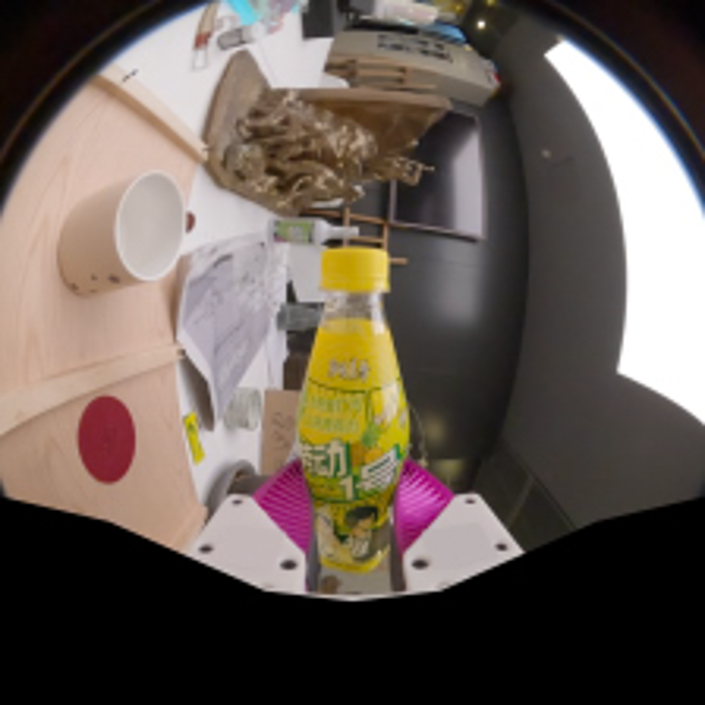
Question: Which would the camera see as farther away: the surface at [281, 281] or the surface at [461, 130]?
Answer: The surface at [461, 130].

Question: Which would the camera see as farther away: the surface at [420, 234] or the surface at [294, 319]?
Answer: The surface at [420, 234].

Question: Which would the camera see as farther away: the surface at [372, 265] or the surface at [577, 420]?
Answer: The surface at [577, 420].

